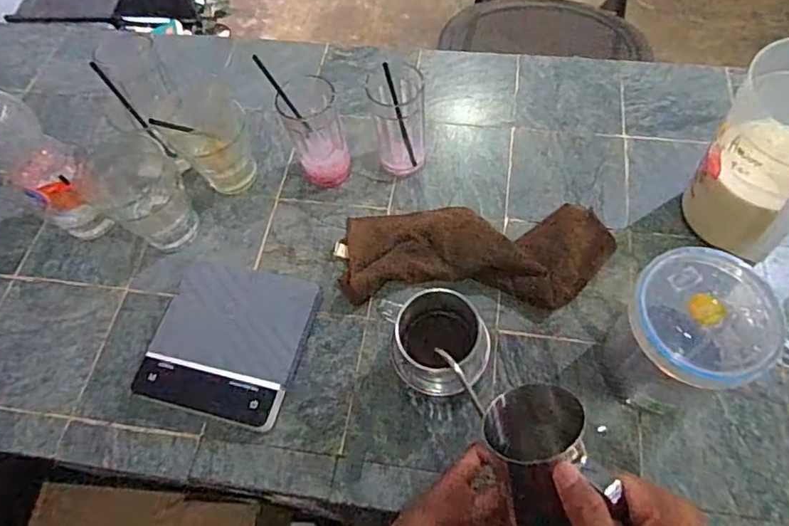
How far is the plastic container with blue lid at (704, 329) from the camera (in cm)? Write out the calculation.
Opposite edges: (604, 339), (784, 339)
Physical size ≈ 16.8 cm
Apparent size = 784 − 604 = 180 px
Focal length ≈ 560 px
Distance = focal length × physical size / apparent size = 560 × 16.8 / 180 = 52.3 cm
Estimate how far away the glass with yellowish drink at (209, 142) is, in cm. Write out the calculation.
Opposite edges: (170, 93), (252, 184)
Physical size ≈ 15.4 cm
Apparent size = √((252 − 170)² + (184 − 93)²) = 122 px
Distance = focal length × physical size / apparent size = 560 × 15.4 / 122 = 70.7 cm
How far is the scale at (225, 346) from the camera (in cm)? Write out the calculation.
Opposite edges: (253, 270), (204, 415)
Physical size ≈ 16.9 cm
Apparent size = √((253 − 204)² + (415 − 270)²) = 153 px
Distance = focal length × physical size / apparent size = 560 × 16.9 / 153 = 61.9 cm
